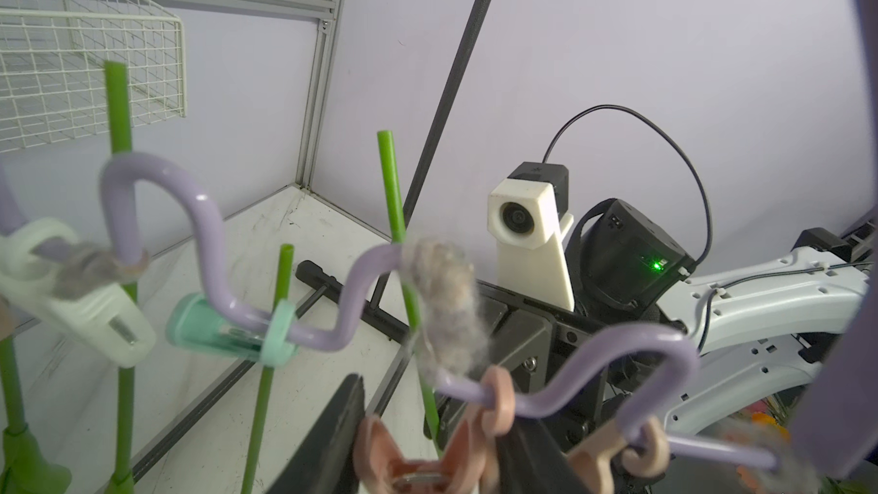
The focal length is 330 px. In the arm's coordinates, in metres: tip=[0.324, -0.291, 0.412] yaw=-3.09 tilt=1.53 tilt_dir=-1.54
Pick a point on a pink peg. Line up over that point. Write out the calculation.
Pink peg: pixel (421, 463)
Going straight down, the gripper lands: below the picture
Offset right in the picture ≈ -0.003 m
Offset up in the picture ≈ -0.018 m (measured parallel to the ground, though from here the point appears above the landing spot)
Picture right, in the arm's axes = (cos(yaw), sin(yaw)) = (cos(-3.09), sin(-3.09)) = (-0.999, -0.052)
Picture up, in the arm's axes = (-sin(yaw), cos(yaw)) = (0.052, -0.999)
Move = offset right * picture right + offset up * picture up = -0.003 * (-0.999, -0.052) + (-0.018) * (0.052, -0.999) = (0.002, 0.018) m
New position = tip + move = (0.324, -0.291) + (0.002, 0.018) = (0.326, -0.273) m
Length of the move = sqrt(0.002^2 + 0.018^2) = 0.018 m
Lined up to begin with (within 0.02 m)? 0.018 < 0.02, so yes
